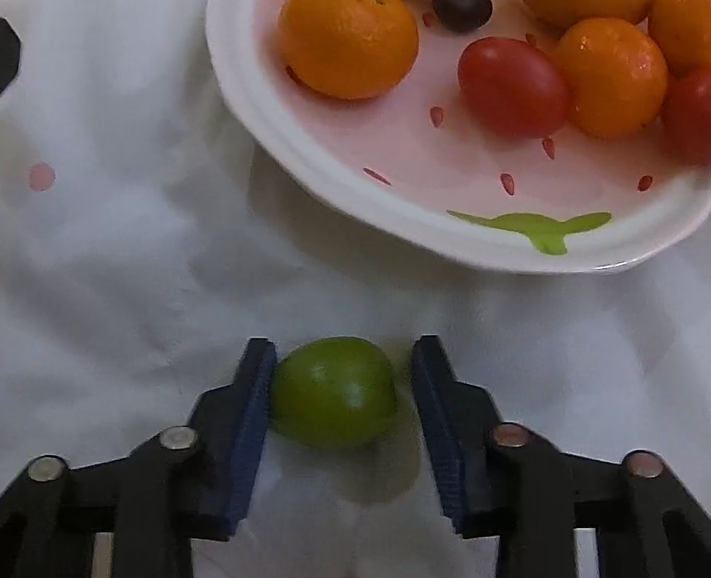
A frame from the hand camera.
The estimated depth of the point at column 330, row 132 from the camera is 132 millimeters.
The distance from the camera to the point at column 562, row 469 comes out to 71 millimeters.
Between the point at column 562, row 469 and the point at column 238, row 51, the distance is 137 millimeters.
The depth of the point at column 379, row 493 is 113 millimeters.
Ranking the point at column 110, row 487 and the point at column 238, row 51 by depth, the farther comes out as the point at column 238, row 51.
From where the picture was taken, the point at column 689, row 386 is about 111 millimeters away.
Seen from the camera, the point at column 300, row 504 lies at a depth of 114 millimeters.
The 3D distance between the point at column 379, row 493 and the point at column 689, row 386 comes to 97 millimeters.
